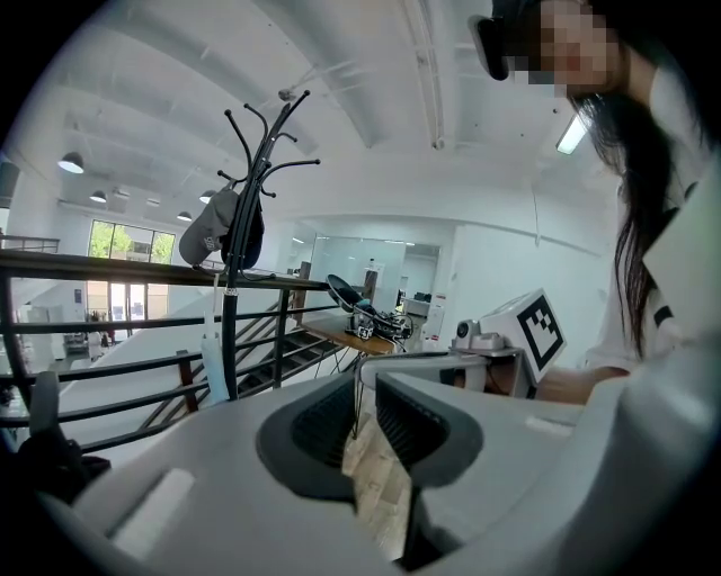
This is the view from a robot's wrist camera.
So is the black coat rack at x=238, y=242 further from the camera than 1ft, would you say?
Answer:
Yes
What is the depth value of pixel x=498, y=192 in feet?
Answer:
The depth of pixel x=498, y=192 is 5.9ft.
